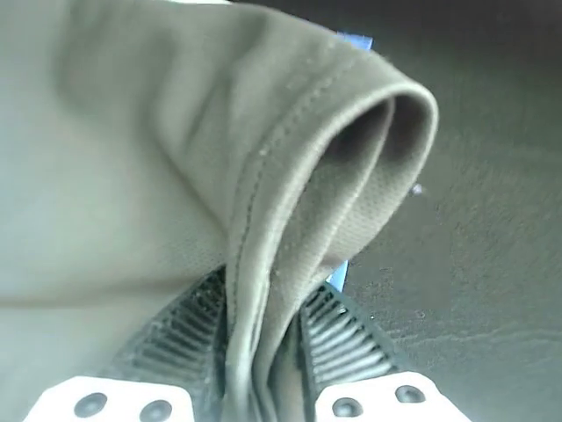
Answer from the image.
Q: Point column 405, row 38 closer than 20 cm to the lens? Return a boolean.
A: False
Q: please estimate depth for point column 170, row 331
Measure in cm. Just the number.
A: 8.9
Q: Point column 515, row 47 from point column 453, row 180, distance? Measure in cm. Just the number.
A: 12.4
Q: Depth check: which is nearer the camera, point column 388, row 400 or point column 456, row 342?
A: point column 388, row 400
